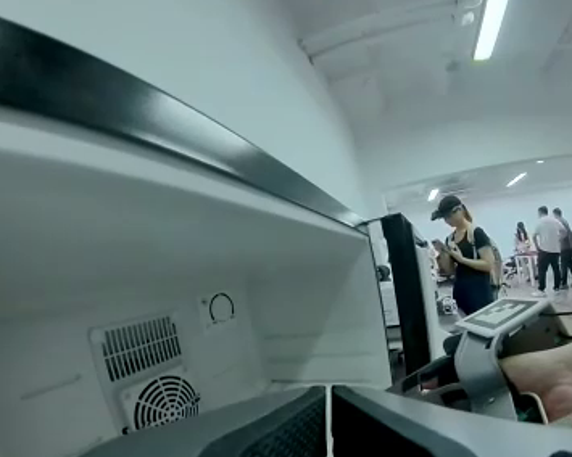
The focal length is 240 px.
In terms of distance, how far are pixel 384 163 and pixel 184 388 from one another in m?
3.24

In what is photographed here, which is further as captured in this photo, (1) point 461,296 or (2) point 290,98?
(1) point 461,296

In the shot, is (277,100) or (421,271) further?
(277,100)

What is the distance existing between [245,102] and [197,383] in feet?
2.45

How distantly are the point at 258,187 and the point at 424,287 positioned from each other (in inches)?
11.69

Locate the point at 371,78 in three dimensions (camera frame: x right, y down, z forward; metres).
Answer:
(0.832, -1.623, 2.332)

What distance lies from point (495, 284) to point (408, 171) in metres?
1.86

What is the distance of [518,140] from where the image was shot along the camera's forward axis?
7.284 feet

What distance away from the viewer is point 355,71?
2.23 meters

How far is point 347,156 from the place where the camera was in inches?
90.08

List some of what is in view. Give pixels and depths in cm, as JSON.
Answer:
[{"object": "fan grille", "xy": [166, 404], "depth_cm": 20.9}, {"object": "dial", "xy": [223, 304], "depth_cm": 33.3}]

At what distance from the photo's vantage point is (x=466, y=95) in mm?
2487

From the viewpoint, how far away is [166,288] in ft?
0.86

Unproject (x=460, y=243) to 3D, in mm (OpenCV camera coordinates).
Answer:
(1328, 77, 1582)

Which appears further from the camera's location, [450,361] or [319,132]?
[319,132]

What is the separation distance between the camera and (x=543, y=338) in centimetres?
11.2

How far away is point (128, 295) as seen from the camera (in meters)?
0.22

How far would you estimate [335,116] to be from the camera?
7.268 ft
